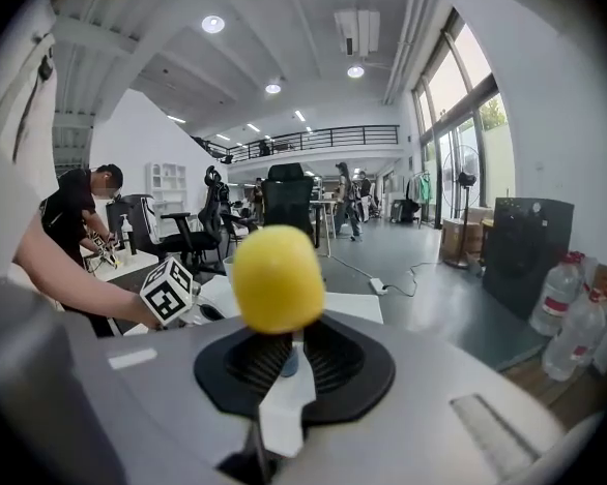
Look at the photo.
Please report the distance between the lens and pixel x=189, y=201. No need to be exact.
about 3.4 m

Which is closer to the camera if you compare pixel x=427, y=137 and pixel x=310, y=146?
pixel x=427, y=137

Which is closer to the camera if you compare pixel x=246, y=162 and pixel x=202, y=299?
pixel x=202, y=299

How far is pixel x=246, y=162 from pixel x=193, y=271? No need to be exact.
about 5.9 m

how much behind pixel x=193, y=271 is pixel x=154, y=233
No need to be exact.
about 0.4 m

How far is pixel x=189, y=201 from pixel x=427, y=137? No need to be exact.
about 6.5 m

